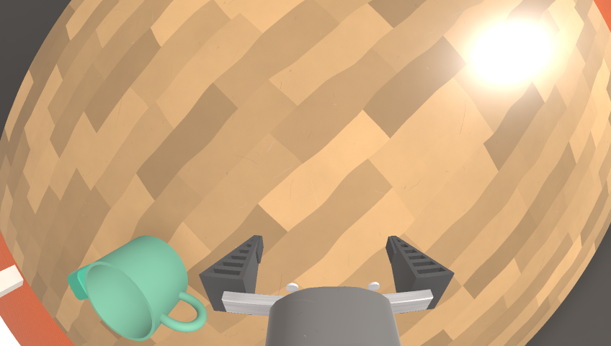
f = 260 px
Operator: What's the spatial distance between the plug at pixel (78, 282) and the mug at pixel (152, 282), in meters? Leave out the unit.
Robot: 0.146
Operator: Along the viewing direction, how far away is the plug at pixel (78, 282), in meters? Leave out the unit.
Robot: 0.205
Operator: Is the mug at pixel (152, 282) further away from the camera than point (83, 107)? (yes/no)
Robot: No.
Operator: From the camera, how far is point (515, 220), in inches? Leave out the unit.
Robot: 9.2
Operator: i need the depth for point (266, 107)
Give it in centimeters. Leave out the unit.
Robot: 22.5
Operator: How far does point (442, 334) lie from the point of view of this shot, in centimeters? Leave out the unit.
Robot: 25.0
